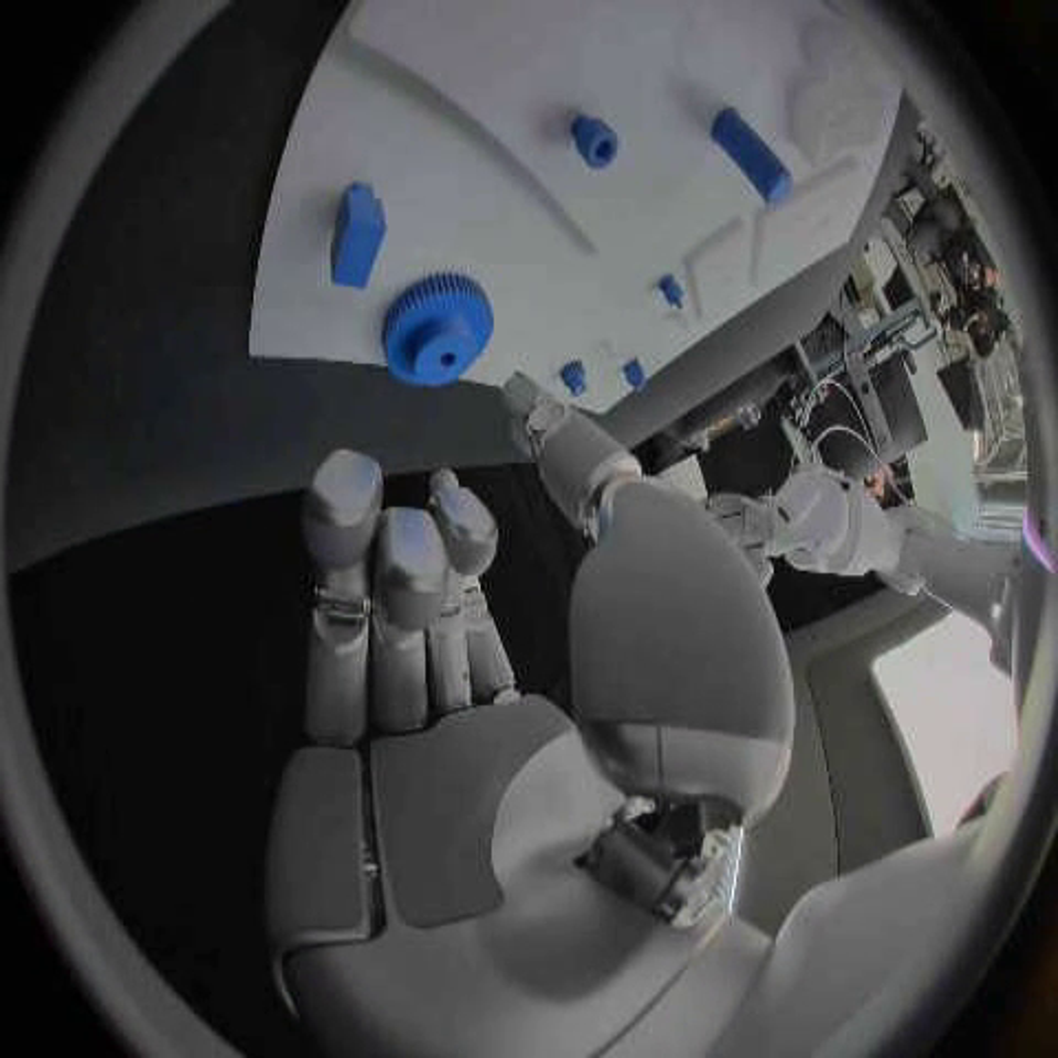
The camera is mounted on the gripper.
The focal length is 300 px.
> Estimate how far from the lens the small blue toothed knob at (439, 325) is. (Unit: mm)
123 mm.
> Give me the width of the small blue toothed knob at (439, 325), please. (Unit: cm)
5.6 cm.
